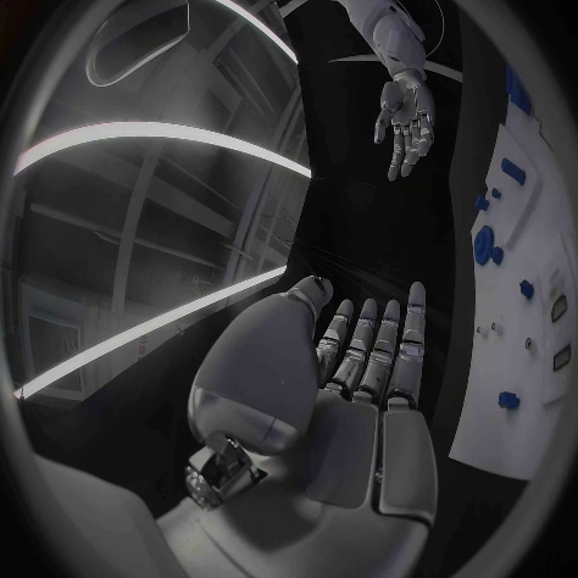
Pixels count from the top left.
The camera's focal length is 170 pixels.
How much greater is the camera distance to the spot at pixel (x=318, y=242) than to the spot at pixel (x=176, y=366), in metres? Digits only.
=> 0.93
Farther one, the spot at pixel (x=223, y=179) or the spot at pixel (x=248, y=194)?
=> spot at pixel (x=248, y=194)
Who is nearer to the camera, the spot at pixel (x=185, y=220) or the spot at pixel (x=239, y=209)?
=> spot at pixel (x=185, y=220)
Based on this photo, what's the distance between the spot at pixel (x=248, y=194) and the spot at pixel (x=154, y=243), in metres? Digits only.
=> 1.51
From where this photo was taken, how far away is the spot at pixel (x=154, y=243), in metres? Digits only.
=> 1.61
